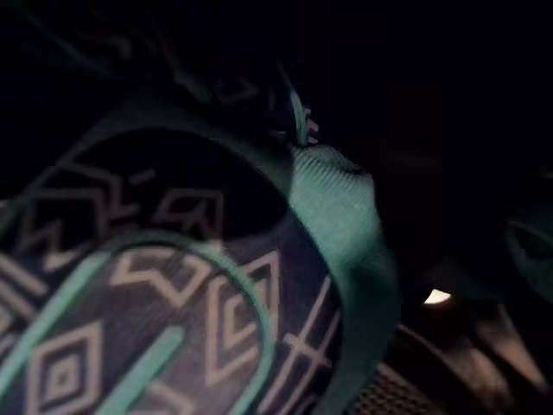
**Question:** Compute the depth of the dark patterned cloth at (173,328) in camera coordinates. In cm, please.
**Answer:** 4 cm

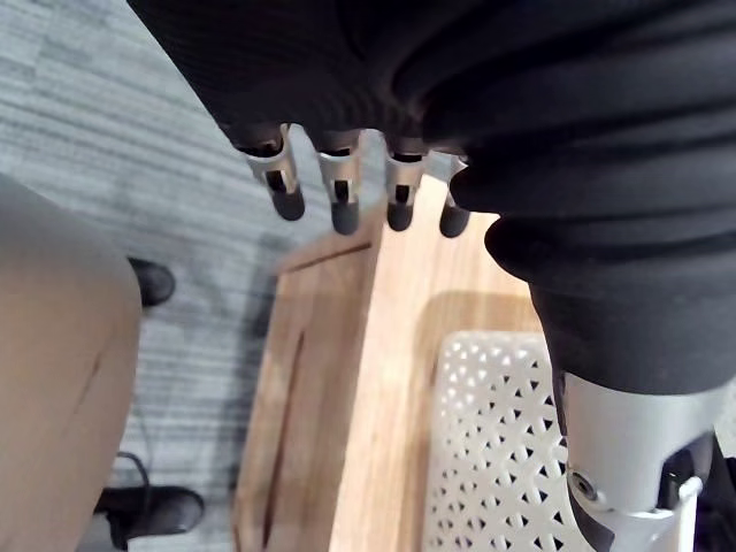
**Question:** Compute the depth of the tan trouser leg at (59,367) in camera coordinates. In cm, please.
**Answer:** 14 cm

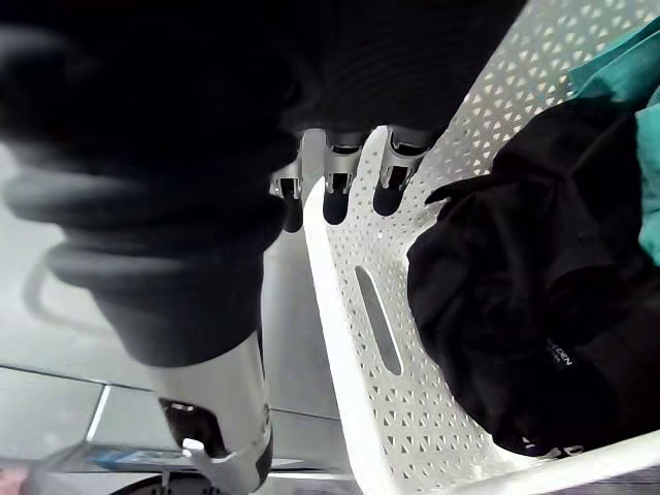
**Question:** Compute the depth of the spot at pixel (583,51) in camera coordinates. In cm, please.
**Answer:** 21 cm

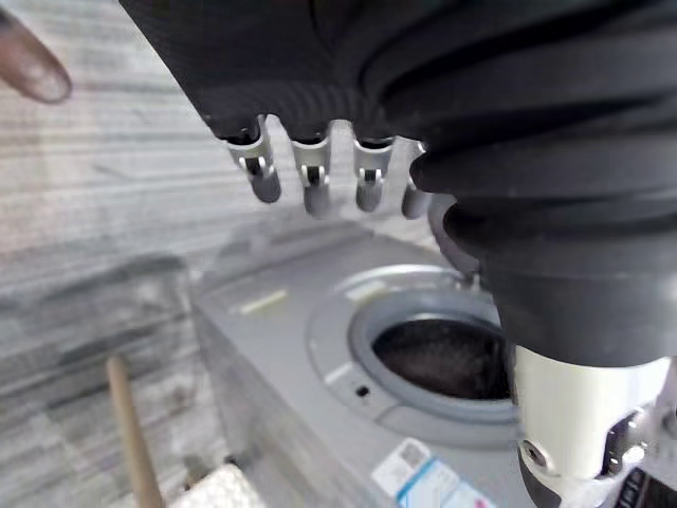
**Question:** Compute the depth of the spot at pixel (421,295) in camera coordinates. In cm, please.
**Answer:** 65 cm

